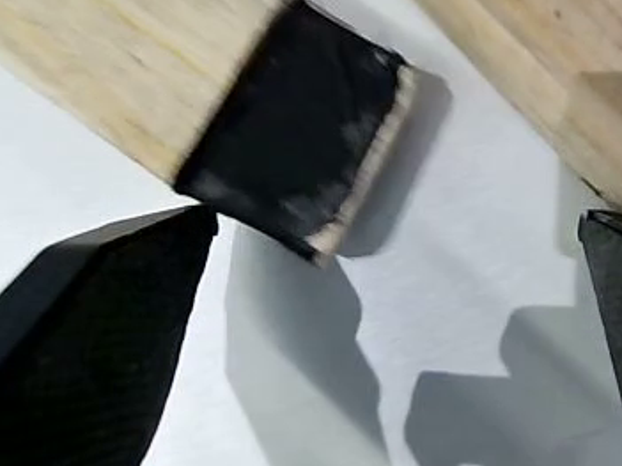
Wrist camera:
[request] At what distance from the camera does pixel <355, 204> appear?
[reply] Approximately 9.7 cm
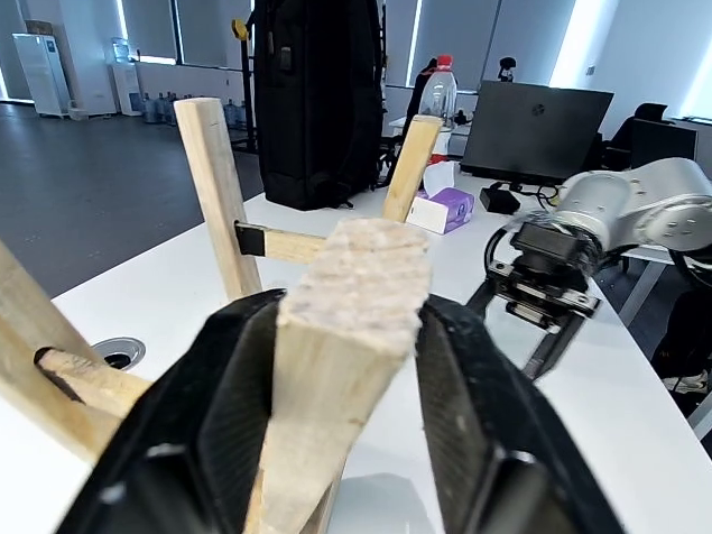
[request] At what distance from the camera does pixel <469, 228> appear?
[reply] Approximately 73.7 cm
